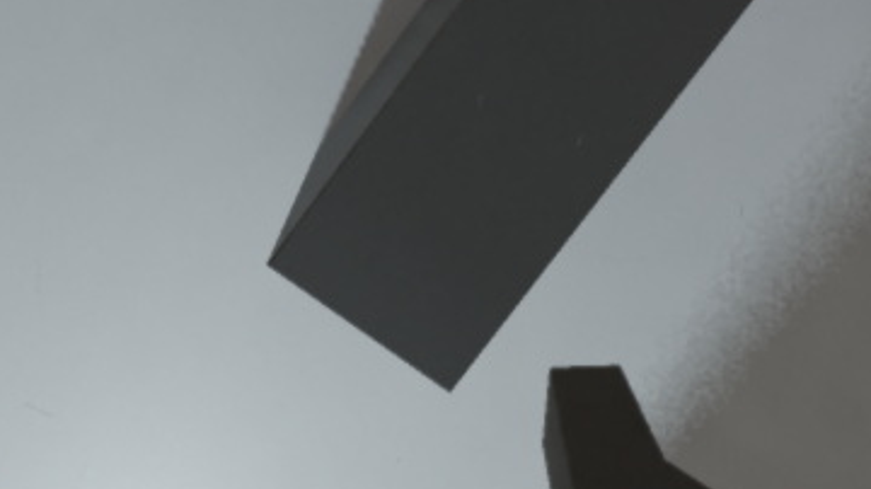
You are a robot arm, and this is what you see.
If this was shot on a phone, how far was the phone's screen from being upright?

Approx. 77°

